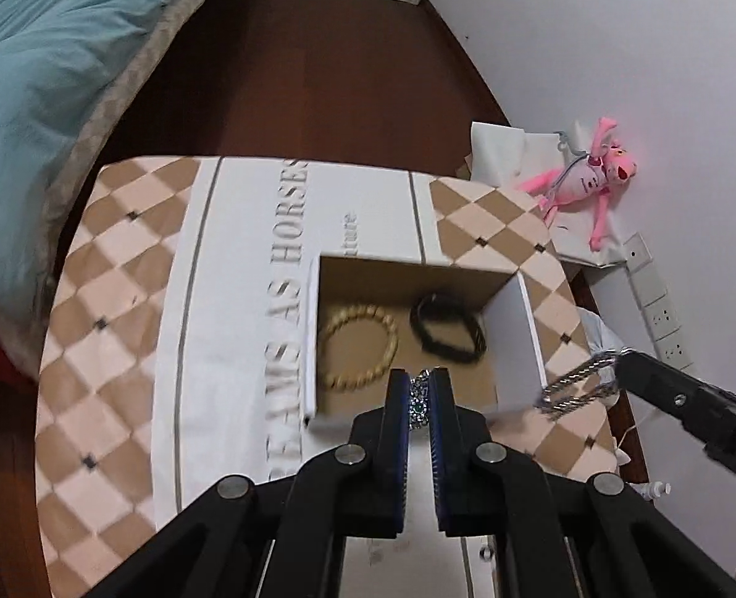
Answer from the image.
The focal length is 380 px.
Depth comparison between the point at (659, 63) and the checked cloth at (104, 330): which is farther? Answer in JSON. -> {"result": "point at (659, 63)"}
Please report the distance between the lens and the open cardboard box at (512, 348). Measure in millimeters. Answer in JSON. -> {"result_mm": 310}
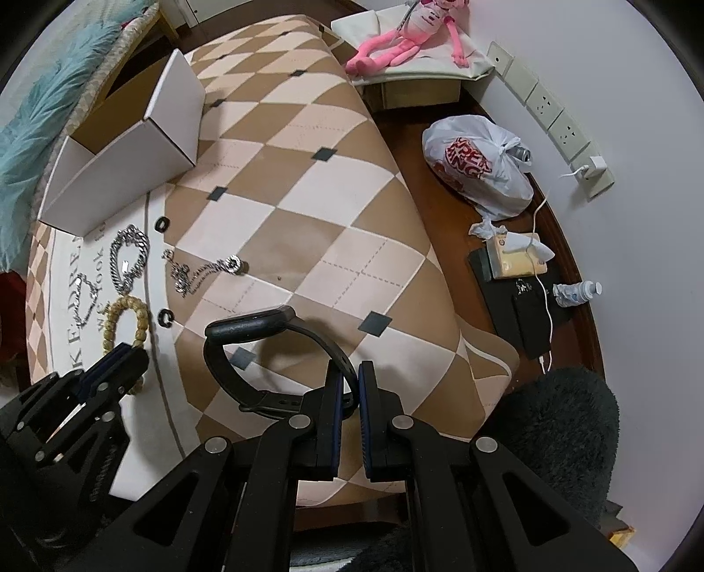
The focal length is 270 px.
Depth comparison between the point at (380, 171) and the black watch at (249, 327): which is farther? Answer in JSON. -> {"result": "point at (380, 171)"}
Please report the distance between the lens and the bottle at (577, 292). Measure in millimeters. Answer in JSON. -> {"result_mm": 446}
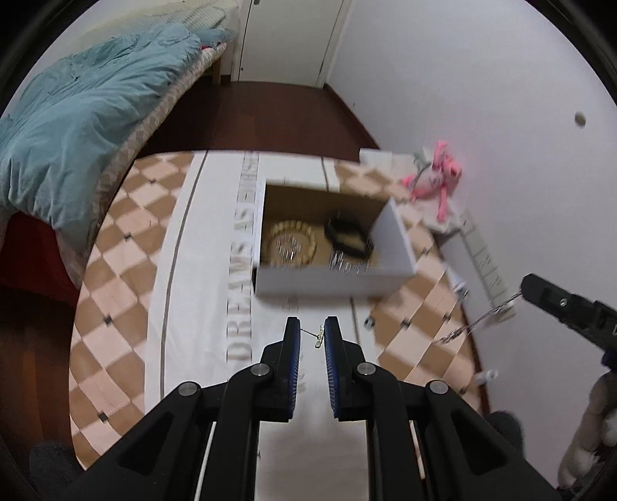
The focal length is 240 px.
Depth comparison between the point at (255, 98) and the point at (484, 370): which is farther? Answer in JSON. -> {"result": "point at (255, 98)"}
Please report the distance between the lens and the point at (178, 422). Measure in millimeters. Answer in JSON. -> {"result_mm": 48}
